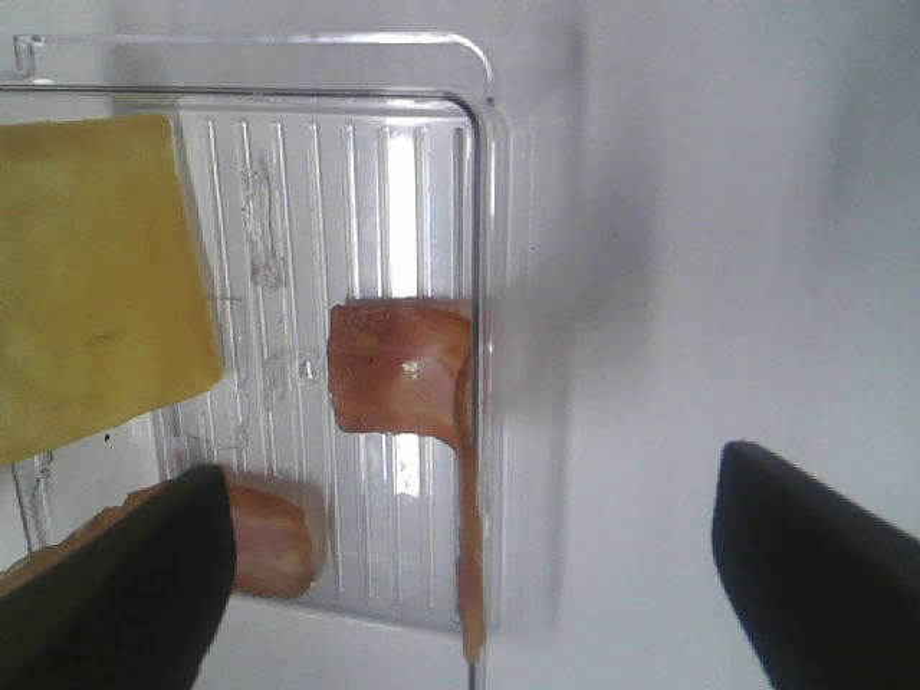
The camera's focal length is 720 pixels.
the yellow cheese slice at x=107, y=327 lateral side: left
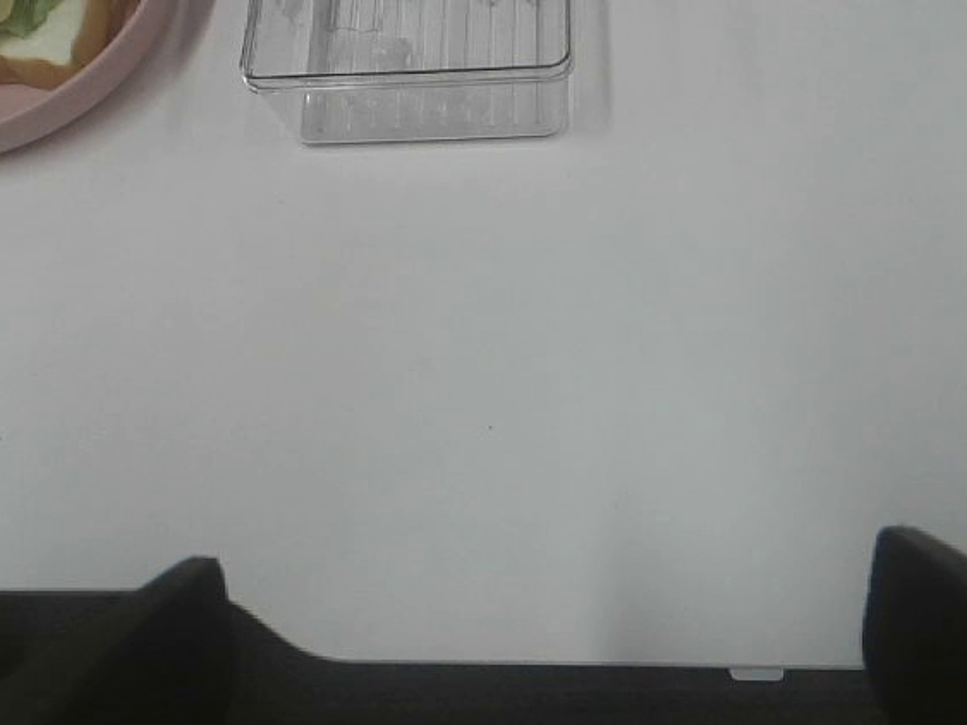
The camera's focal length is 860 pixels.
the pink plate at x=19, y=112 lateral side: left
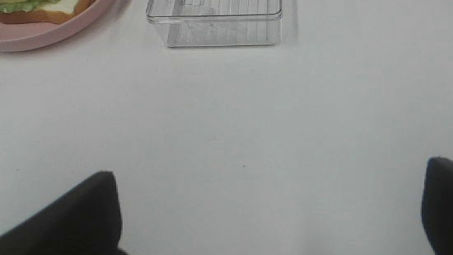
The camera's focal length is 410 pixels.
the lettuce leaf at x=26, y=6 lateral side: left
